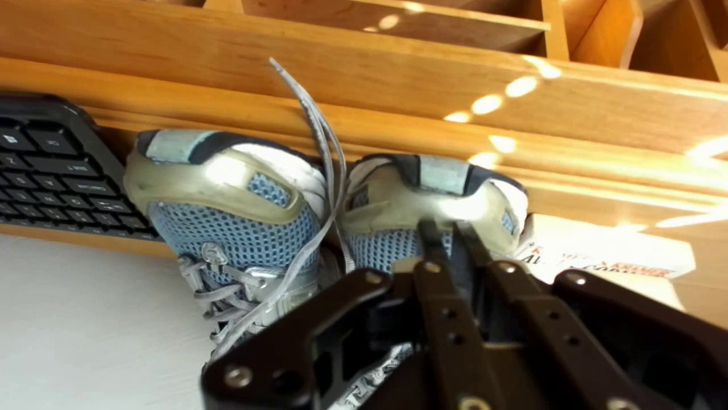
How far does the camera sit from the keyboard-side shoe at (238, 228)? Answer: 19.3 cm, roughly.
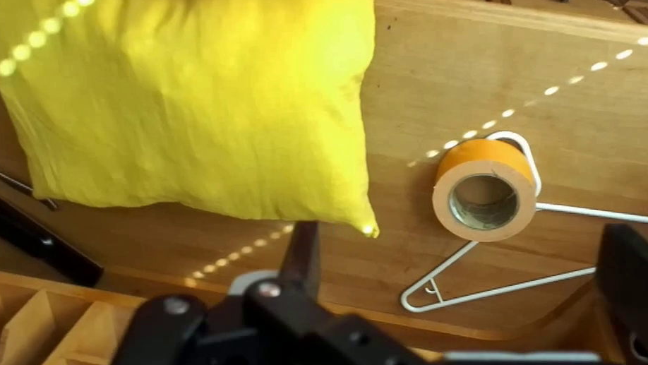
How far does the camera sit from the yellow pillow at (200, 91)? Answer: 49.1 cm, roughly.
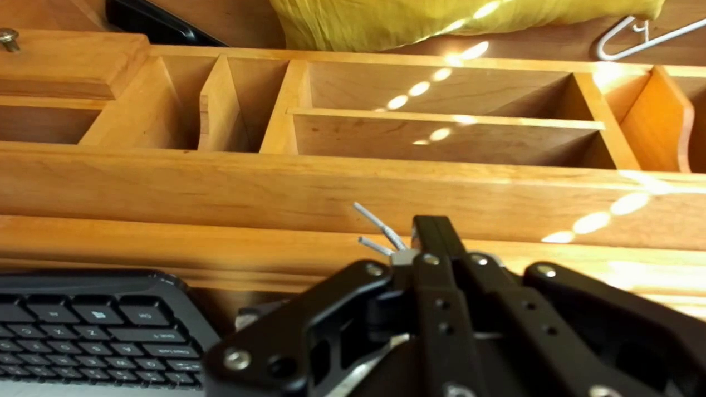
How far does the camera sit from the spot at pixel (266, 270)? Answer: 20.8 cm, roughly.
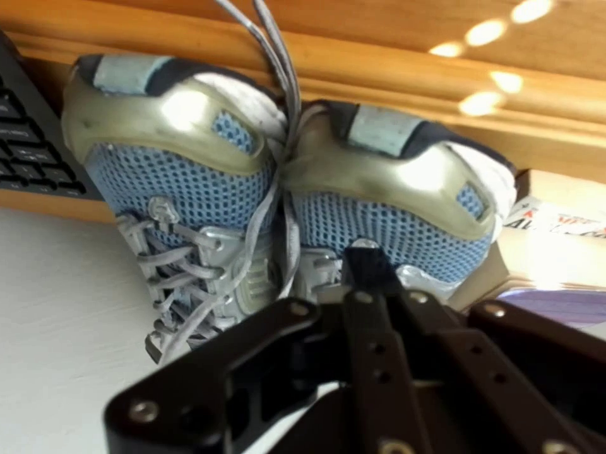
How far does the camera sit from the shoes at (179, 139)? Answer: 15.7 cm, roughly.
